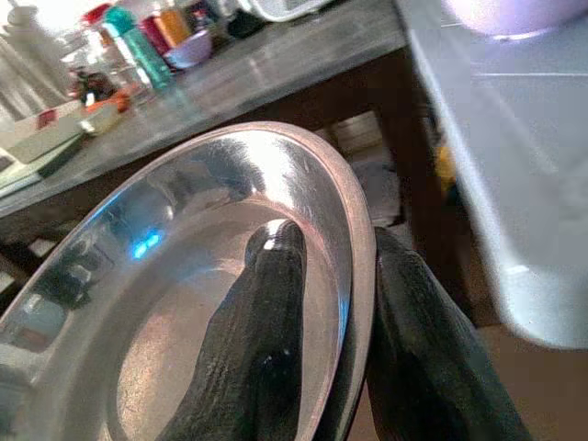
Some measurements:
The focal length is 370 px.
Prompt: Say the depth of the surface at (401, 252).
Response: approximately 7.8 centimetres

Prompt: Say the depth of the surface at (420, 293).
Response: approximately 6.7 centimetres

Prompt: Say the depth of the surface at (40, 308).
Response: approximately 18.2 centimetres

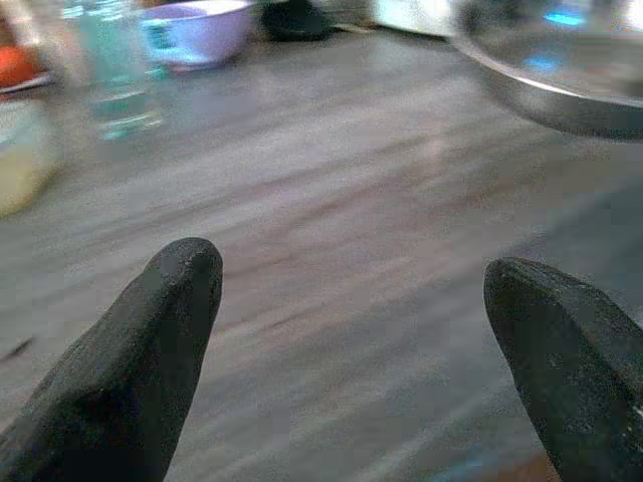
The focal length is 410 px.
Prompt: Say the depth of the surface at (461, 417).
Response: approximately 12.9 centimetres

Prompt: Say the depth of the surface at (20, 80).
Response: approximately 46.6 centimetres

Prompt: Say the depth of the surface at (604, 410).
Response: approximately 6.2 centimetres

